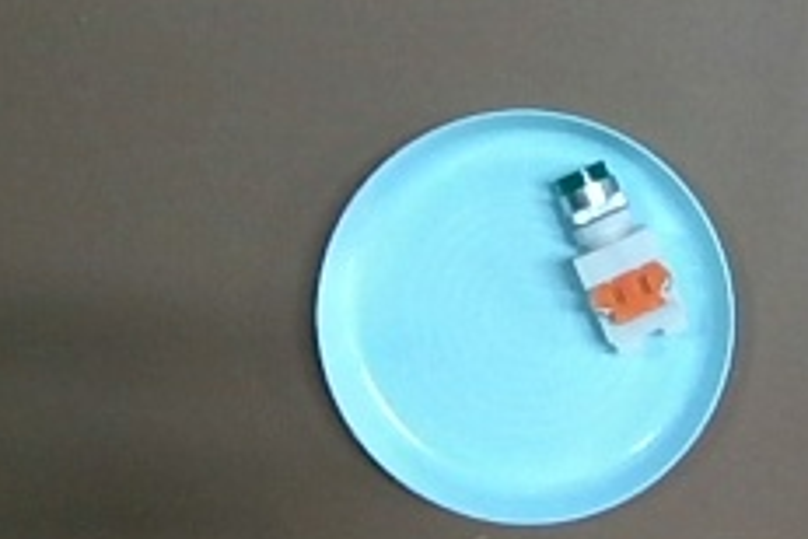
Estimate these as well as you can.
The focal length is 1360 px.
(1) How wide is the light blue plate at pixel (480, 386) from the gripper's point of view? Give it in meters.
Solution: 0.184
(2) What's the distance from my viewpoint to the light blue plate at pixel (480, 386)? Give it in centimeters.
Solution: 61.2
